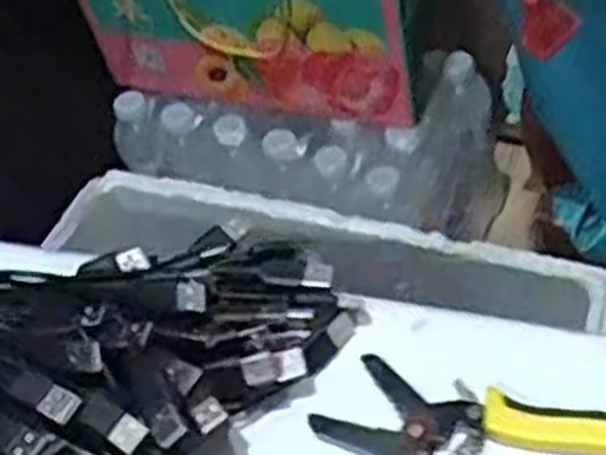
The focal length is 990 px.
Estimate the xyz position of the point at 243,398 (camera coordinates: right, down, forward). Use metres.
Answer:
(-0.025, 0.073, 0.435)

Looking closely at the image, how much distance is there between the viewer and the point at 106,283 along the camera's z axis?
46.3 cm

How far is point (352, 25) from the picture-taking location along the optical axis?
85.3cm

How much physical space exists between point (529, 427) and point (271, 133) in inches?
24.15

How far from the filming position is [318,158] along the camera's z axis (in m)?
0.929

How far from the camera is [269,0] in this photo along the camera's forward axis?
0.877 meters

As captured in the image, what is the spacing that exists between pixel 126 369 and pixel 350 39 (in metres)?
0.525

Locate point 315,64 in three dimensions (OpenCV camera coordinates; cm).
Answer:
(1.3, -14.7, 91.1)

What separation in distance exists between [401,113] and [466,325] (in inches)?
19.55

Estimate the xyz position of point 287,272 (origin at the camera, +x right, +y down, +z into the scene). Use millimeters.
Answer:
(-6, 20, 457)

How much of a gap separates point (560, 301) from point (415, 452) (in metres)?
0.442

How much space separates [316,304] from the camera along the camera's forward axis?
17.81 inches

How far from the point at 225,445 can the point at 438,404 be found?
9.2 cm

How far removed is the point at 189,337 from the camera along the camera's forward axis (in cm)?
43.0

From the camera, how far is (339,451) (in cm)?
41.9

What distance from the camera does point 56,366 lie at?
1.350 feet

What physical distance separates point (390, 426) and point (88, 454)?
0.119m

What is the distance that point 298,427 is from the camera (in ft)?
1.420
